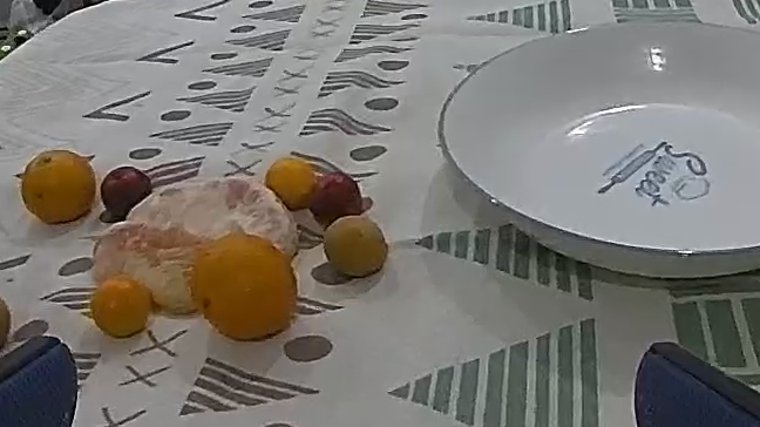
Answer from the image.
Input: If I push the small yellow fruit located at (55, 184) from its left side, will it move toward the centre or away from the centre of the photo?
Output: toward the centre
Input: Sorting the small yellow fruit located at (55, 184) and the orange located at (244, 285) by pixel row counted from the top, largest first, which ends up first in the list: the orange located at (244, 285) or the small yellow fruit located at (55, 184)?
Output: the orange
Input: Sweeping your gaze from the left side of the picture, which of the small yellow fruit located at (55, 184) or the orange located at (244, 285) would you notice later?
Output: the orange
